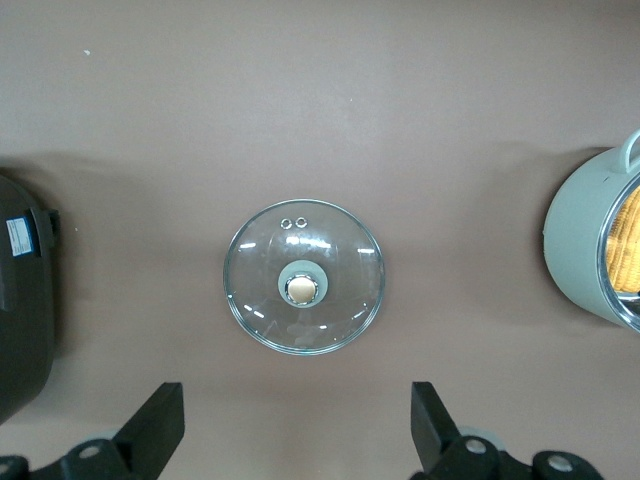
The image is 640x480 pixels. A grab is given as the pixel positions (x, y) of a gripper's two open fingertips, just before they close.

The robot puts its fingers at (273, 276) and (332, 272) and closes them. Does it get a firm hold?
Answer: Yes

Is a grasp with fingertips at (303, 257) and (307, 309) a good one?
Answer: Yes

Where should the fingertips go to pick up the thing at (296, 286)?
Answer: [[272, 277], [333, 287]]

